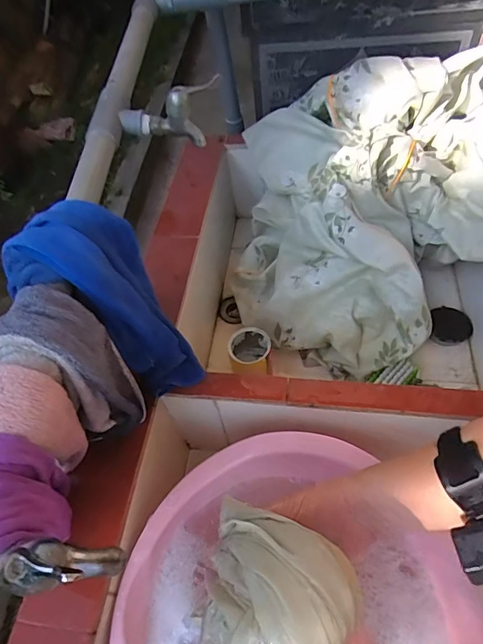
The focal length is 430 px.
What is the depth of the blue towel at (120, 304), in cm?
48.2
